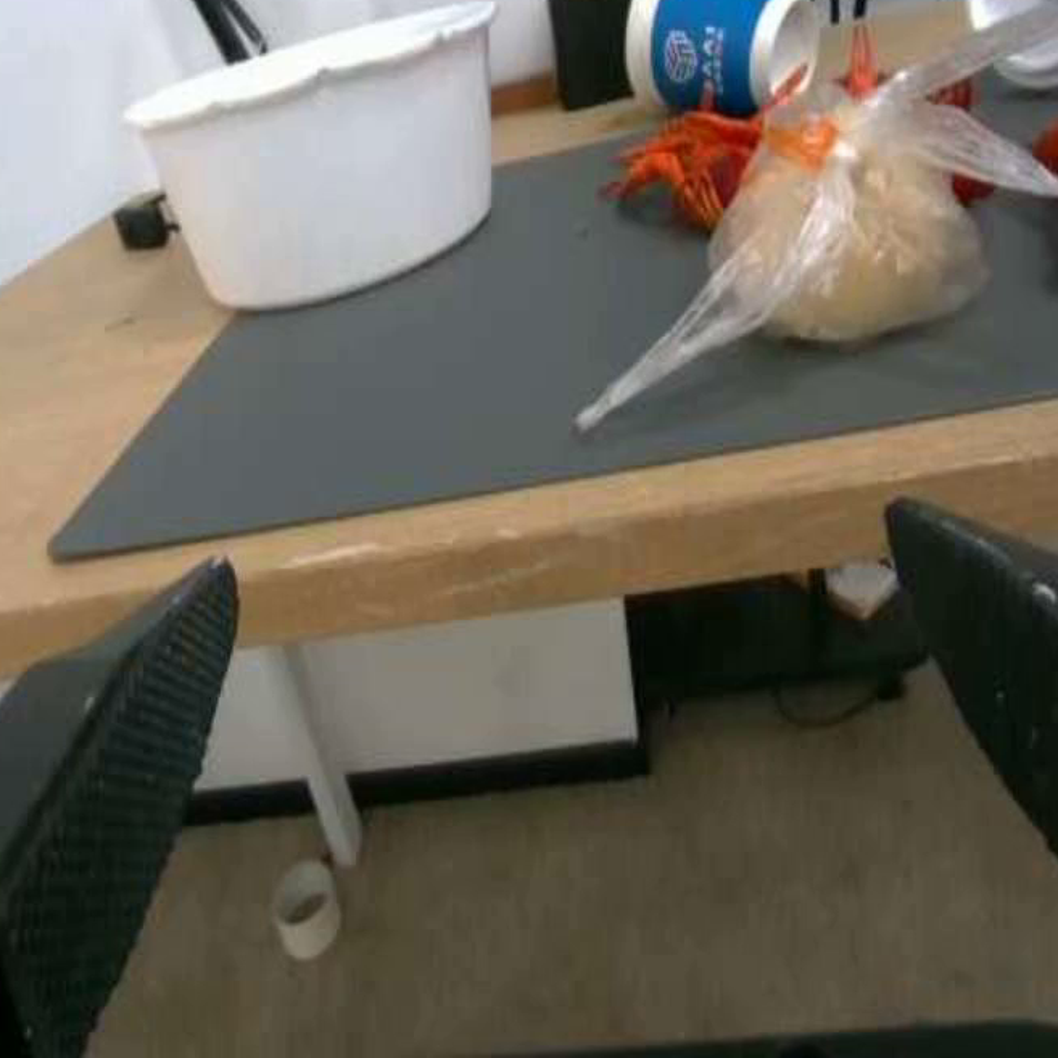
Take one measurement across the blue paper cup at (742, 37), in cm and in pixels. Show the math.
Physical size ≈ 13.1 cm
Edges: (629, 19), (816, 50)
Apparent size = √((816 - 629)² + (50 - 19)²) = 190 px
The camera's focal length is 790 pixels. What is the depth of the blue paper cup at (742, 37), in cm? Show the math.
Distance from the camera = focal length × physical size / apparent size = 790 × 13.1 / 190 = 54.5 cm
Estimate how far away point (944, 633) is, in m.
0.109
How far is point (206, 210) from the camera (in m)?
0.429
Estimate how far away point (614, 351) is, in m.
0.315
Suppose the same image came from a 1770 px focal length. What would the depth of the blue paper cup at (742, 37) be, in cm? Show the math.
Distance from the camera = focal length × physical size / apparent size = 1770 × 13.1 / 190 = 122.0 cm
